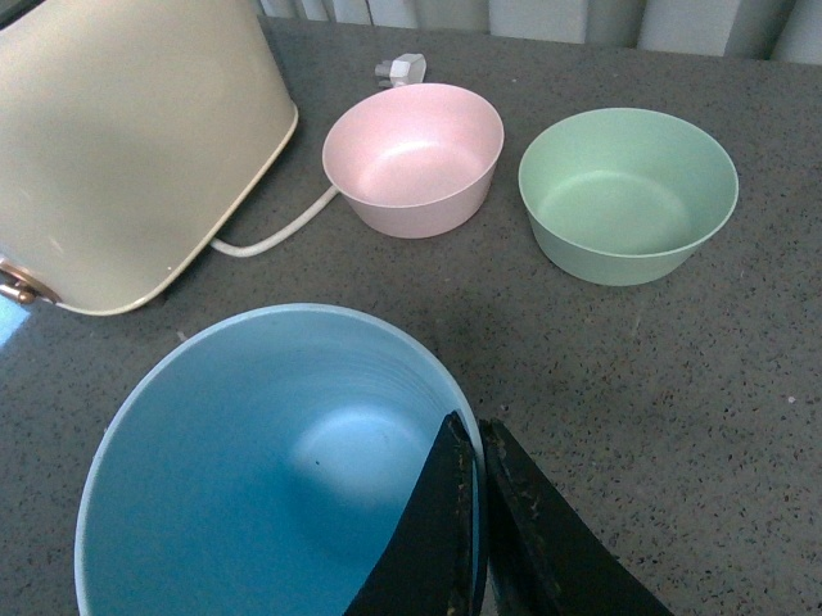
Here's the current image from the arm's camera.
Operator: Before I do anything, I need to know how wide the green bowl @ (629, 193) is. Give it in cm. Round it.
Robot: 12 cm.
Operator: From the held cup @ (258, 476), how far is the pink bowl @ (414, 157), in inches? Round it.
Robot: 11 in.
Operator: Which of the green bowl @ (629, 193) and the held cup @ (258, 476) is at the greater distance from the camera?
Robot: The green bowl.
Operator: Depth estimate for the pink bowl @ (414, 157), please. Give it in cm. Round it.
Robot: 38 cm.
